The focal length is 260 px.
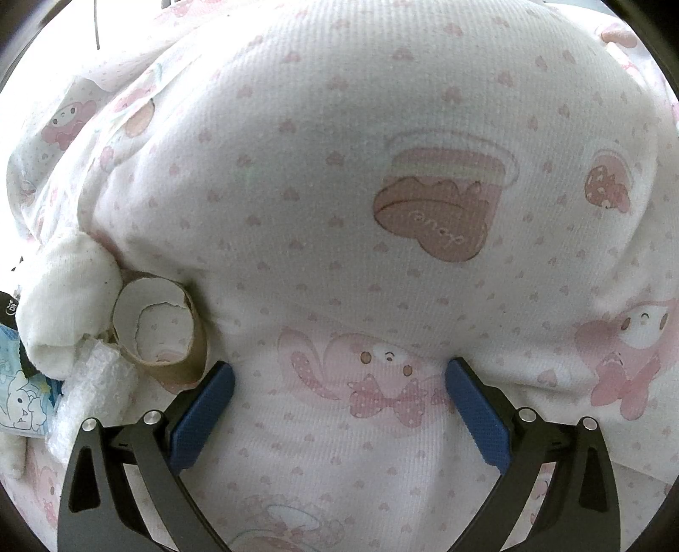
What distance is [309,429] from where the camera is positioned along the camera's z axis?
0.095 metres

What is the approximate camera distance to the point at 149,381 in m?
0.092

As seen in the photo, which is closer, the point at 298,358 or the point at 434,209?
the point at 434,209

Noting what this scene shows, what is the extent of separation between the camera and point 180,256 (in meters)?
0.086

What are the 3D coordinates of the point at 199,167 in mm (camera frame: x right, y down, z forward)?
(-42, -36, 64)

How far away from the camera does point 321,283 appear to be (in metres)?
0.086

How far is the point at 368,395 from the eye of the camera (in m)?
0.101

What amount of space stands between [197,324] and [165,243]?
3.6 centimetres

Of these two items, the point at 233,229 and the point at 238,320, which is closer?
the point at 233,229

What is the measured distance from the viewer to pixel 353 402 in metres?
0.100

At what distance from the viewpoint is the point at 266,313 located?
97 millimetres

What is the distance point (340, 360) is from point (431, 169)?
0.078 metres

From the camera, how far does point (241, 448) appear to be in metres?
0.087

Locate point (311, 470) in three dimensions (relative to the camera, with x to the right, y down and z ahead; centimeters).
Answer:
(-1.1, 7.4, 8.7)

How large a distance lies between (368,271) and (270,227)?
3.3cm

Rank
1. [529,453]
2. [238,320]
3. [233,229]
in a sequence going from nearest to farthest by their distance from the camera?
[529,453] < [233,229] < [238,320]

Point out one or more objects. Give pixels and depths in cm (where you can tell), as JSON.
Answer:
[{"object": "torn cardboard tube", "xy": [159, 336], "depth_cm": 9.9}, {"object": "pillow", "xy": [340, 170], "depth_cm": 6.2}, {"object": "blue packet", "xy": [21, 395]}, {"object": "white wad", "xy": [64, 306]}]

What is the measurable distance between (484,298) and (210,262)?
97 millimetres
